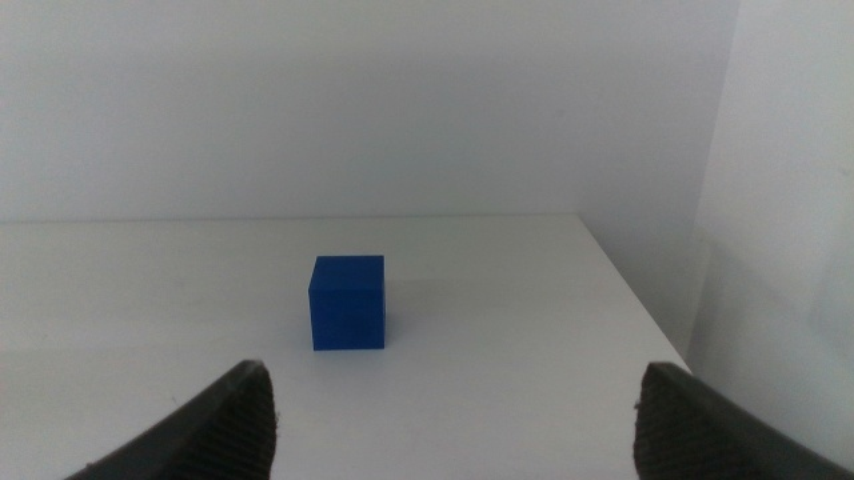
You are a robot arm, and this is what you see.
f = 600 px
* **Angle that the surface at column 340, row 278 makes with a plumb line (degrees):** 87
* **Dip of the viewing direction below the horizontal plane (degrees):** 24
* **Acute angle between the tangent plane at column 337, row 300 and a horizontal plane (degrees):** 89
